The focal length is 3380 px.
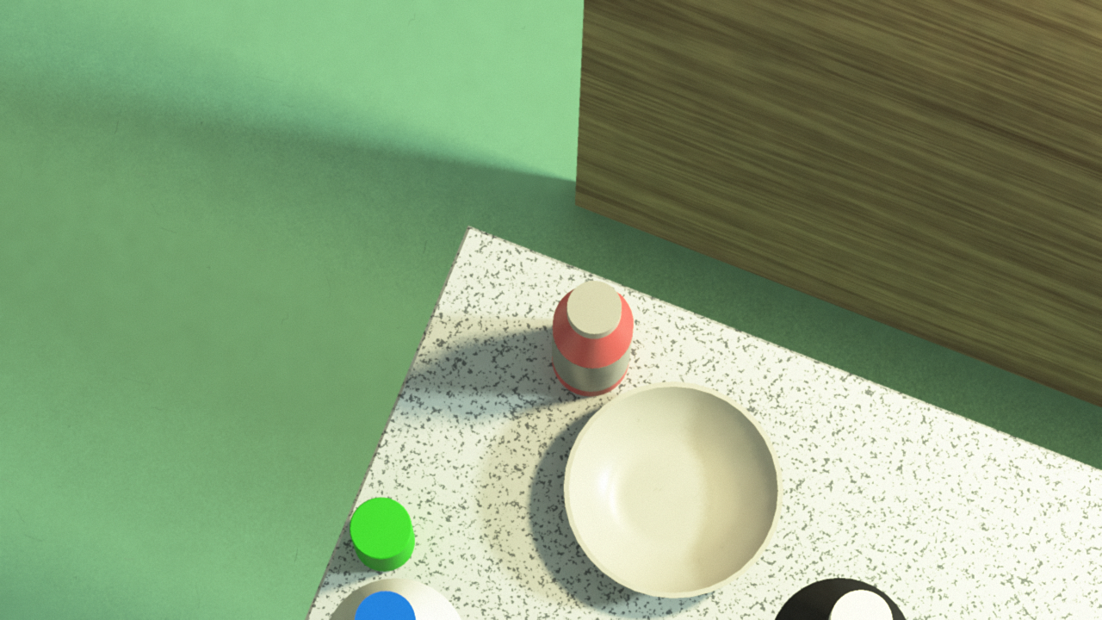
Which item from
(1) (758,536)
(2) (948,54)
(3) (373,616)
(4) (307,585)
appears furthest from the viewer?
(4) (307,585)

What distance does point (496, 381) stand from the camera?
6.504 ft

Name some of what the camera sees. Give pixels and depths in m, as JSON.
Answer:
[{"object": "cylinder", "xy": [382, 534], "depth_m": 1.912}]

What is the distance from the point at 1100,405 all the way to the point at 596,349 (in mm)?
968

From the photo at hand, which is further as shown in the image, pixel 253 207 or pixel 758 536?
pixel 253 207

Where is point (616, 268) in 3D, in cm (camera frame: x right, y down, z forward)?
(5.3, -3.4, 277.6)

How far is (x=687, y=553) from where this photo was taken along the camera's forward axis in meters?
1.956

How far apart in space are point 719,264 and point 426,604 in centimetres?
107.4

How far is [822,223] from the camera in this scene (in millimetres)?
2551

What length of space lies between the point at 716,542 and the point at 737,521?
17mm

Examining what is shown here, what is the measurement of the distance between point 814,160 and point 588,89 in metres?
0.177

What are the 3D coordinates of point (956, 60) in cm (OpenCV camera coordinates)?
(25.0, -15.4, 208.5)

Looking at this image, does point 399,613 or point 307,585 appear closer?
point 399,613

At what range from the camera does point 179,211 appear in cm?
278.5

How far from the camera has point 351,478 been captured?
107.73 inches

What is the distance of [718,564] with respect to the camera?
1945 mm

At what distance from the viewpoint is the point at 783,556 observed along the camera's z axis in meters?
1.960

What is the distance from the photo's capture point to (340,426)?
2.746m
